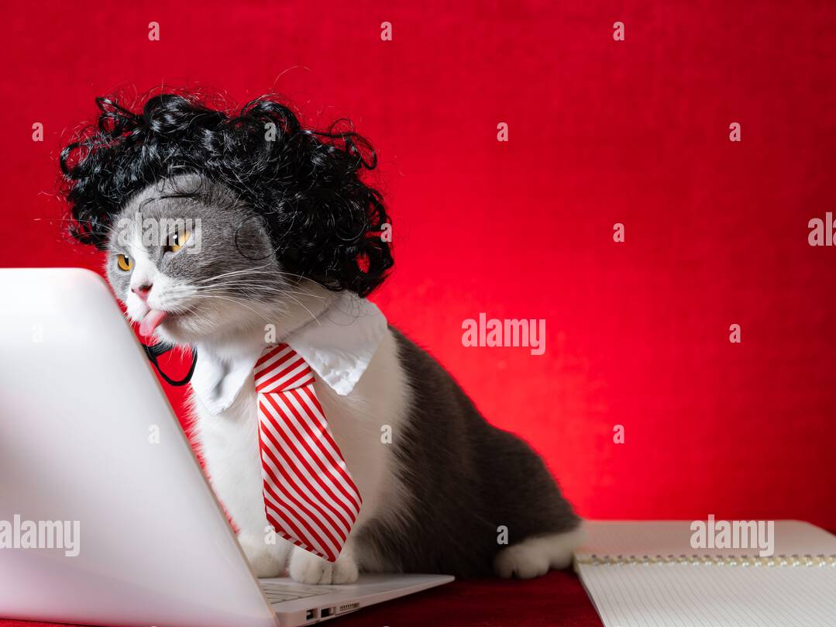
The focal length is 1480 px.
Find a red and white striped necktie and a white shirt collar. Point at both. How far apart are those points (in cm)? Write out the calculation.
Red and white striped necktie: at (301, 458), depth ≈ 86.0 cm
White shirt collar: at (312, 342), depth ≈ 87.4 cm
Offset in the image plane ≈ 6.8 cm
Depth offset = 87.4 − 86.0 = 1.4 cm
Total distance = √(offset in the image plane² + depth offset²) = √(6.8² + 1.4²) = 6.9 cm
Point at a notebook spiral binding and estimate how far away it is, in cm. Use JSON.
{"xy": [728, 559], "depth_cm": 103.5}
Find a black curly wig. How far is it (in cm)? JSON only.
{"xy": [241, 163], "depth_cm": 86.1}
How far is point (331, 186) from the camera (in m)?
0.867
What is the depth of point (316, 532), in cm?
86.3
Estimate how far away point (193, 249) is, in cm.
84.3
